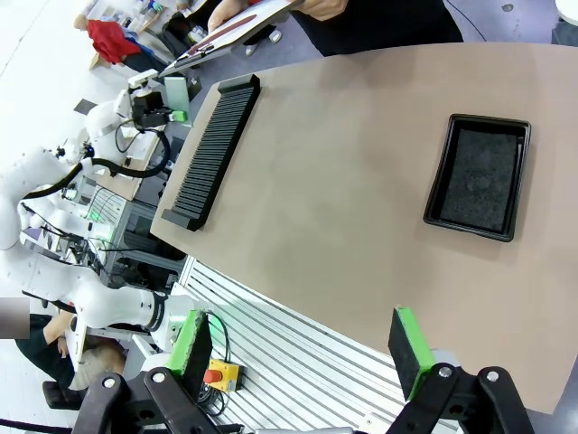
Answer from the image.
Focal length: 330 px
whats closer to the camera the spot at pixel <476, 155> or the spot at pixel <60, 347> The spot at pixel <476, 155> is nearer the lens.
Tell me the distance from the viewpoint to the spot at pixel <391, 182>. The camera is 21.3 in from the spot at pixel <391, 182>.
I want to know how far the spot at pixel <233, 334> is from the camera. Maybe 34.6 in.
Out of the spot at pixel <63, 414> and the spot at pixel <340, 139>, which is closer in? Going with the spot at pixel <340, 139>.
